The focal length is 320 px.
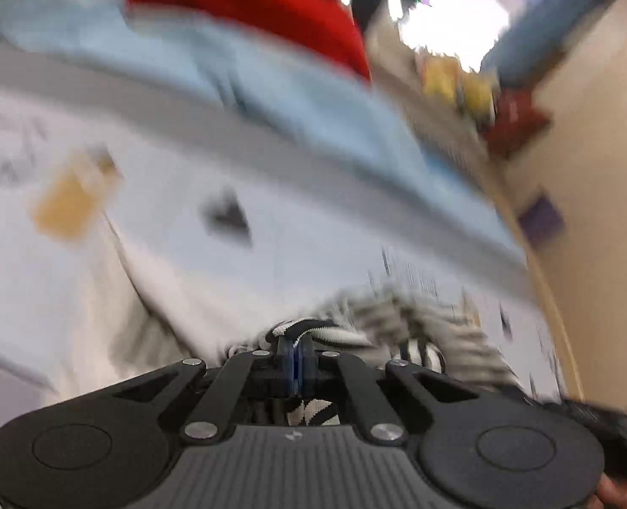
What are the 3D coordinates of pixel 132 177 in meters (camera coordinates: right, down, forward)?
(-0.189, -0.083, 0.284)

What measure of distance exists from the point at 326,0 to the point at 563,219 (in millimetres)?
1325

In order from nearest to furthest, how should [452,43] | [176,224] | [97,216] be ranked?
[97,216] < [176,224] < [452,43]

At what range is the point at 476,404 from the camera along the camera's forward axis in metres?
0.06

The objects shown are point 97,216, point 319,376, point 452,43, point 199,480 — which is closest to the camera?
point 199,480

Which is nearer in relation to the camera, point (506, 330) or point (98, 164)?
point (98, 164)

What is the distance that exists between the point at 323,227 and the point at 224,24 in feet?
1.39

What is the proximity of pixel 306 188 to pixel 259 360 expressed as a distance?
1.185ft

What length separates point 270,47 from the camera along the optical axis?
0.47 meters

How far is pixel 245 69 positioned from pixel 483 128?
1.25 meters

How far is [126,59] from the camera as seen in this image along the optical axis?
391 millimetres

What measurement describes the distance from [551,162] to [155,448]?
164.9 cm

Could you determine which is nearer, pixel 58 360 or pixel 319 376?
pixel 319 376

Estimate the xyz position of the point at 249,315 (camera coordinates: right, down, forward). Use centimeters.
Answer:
(-5.6, 5.4, 27.2)

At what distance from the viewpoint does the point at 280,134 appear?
0.50m

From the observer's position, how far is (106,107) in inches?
12.54

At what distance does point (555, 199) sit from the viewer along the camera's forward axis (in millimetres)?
1117

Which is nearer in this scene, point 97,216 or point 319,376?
point 319,376

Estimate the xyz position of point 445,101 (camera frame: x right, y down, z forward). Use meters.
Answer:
(0.537, -0.615, 1.083)

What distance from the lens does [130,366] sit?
18.8 cm

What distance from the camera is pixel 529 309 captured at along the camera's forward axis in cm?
69.6

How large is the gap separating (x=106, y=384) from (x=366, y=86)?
0.61 meters

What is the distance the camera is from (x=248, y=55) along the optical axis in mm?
460
